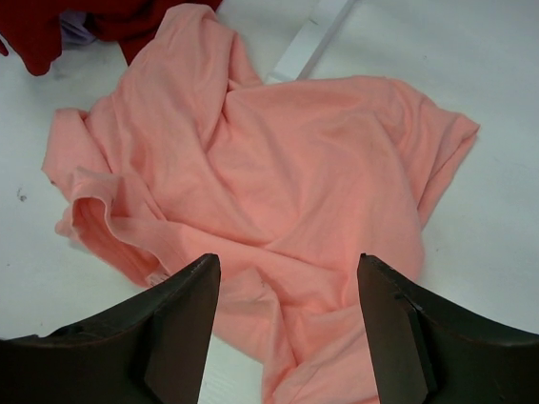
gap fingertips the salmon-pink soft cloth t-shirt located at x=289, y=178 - 22 cm
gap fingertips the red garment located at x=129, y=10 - 42 cm
